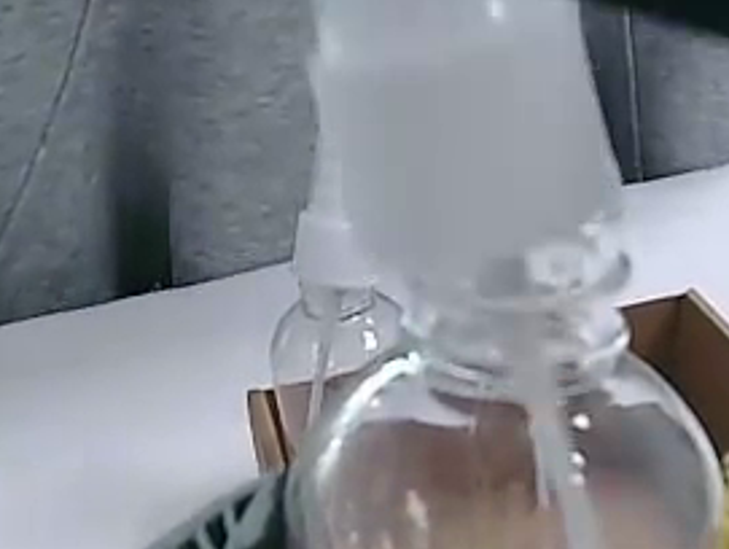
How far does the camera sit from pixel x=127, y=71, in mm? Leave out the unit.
512
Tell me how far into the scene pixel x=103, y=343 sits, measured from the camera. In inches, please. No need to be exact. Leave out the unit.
20
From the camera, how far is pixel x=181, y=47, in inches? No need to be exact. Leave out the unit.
20
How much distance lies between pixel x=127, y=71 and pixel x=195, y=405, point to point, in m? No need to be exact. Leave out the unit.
0.15
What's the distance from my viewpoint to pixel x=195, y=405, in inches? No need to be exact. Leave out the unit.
18
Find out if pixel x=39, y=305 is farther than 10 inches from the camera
yes
